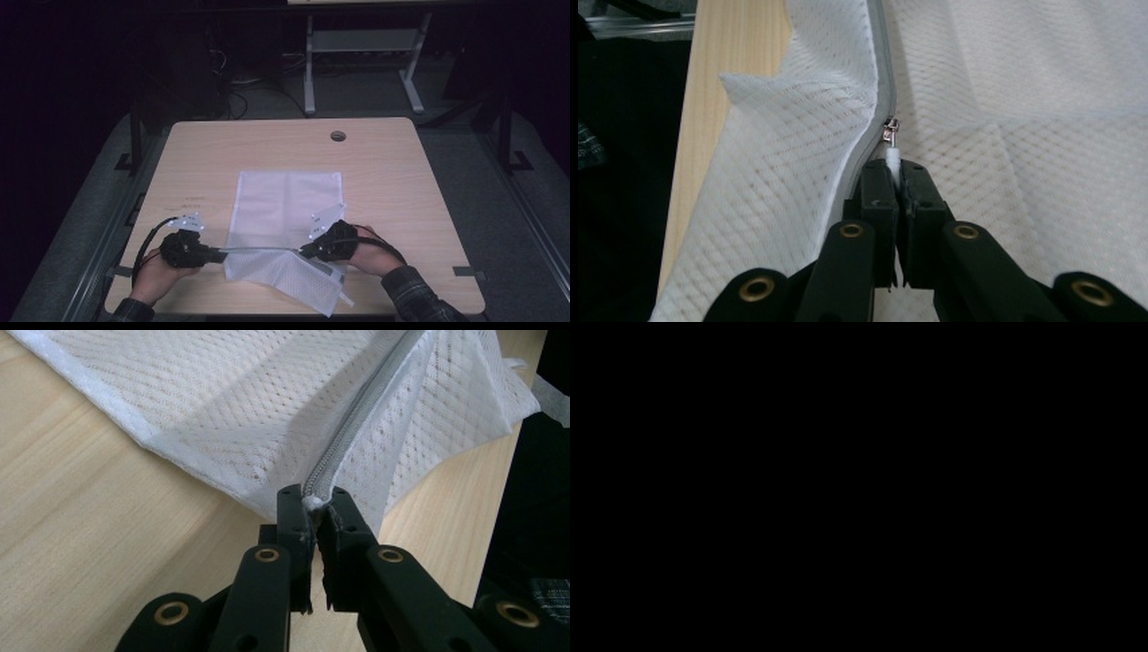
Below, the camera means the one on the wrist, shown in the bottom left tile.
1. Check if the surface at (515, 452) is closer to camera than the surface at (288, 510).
nope
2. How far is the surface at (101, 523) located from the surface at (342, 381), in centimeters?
about 15.4 cm
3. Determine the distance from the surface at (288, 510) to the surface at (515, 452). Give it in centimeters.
about 35.0 cm
